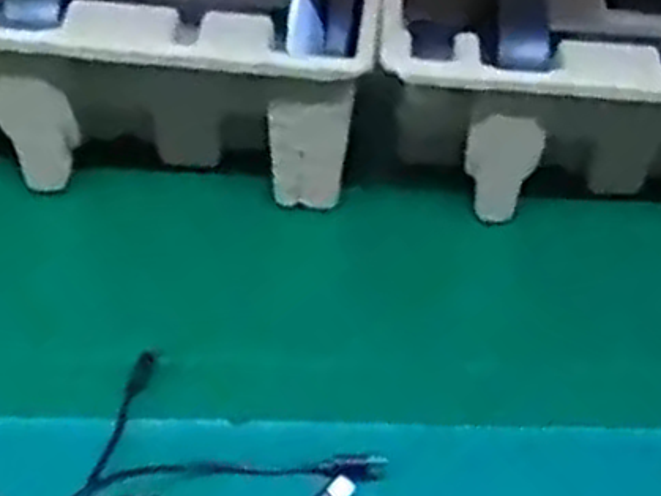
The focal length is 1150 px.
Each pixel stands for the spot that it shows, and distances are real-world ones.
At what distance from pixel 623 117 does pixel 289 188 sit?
0.575 feet

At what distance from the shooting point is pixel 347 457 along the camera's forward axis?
0.493 meters

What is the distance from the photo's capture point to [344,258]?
627 millimetres

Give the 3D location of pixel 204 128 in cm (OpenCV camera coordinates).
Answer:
(-6.5, -6.2, 61.1)

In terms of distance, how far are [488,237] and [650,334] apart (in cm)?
12.5

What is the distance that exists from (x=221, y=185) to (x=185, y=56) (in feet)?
0.312

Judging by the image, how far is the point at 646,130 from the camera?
557 millimetres

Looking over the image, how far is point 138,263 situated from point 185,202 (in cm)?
4.0

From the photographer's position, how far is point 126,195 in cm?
61.6

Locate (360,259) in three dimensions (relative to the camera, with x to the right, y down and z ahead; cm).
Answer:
(1.7, 0.6, 63.1)

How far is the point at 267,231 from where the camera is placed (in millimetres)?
614

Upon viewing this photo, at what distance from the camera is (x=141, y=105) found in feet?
1.961

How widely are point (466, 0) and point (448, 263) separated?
5.74 inches

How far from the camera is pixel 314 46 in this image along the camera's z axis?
0.562 metres

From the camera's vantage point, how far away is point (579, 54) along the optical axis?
0.529 metres

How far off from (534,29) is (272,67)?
131 mm

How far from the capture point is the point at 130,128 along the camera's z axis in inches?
24.29

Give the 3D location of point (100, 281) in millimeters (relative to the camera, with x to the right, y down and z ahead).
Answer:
(-118, 17, 626)
